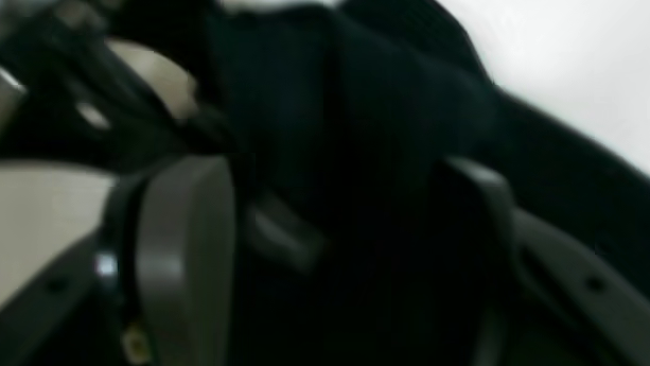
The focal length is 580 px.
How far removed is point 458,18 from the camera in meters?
0.286

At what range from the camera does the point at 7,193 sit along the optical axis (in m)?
0.283

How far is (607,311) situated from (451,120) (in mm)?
187

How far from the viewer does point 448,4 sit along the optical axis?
0.289 metres

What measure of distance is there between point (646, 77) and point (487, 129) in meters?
0.077

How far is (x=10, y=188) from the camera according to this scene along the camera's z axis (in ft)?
0.934

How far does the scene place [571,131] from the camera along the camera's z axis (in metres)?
0.259

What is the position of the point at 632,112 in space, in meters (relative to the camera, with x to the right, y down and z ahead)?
(0.136, -0.030, 0.260)

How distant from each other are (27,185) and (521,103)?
23.7cm

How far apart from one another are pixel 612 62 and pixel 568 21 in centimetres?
2.8

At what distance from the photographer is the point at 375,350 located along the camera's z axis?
0.230m

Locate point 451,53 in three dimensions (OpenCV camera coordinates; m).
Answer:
(0.059, -0.059, 0.276)

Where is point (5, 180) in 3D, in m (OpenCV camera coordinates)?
(-0.157, -0.001, 0.286)

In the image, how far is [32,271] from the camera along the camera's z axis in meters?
0.268

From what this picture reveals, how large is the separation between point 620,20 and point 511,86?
60mm

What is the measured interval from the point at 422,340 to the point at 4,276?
19.4 centimetres

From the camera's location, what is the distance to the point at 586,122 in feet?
0.855

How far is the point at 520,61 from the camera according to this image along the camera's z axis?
0.275 metres
